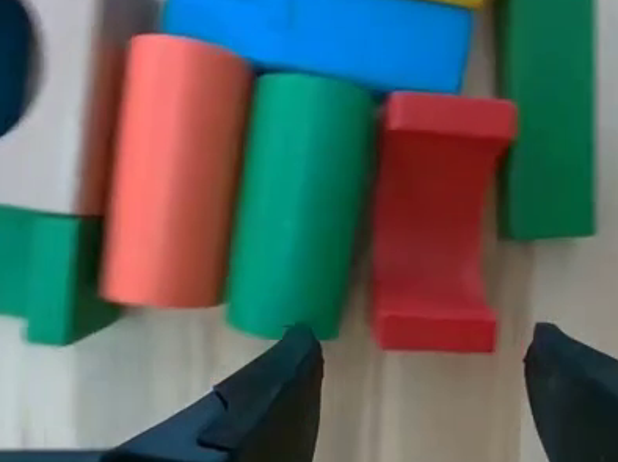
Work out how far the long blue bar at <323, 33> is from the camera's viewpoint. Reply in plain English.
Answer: 0.124 meters from the camera.
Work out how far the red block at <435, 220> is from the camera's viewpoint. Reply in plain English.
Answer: 0.132 meters from the camera.
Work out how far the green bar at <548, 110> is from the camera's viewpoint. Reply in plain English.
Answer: 0.134 meters from the camera.
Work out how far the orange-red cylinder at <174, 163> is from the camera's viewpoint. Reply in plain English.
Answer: 0.110 meters from the camera.
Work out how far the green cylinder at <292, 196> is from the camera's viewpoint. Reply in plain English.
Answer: 0.115 meters from the camera.
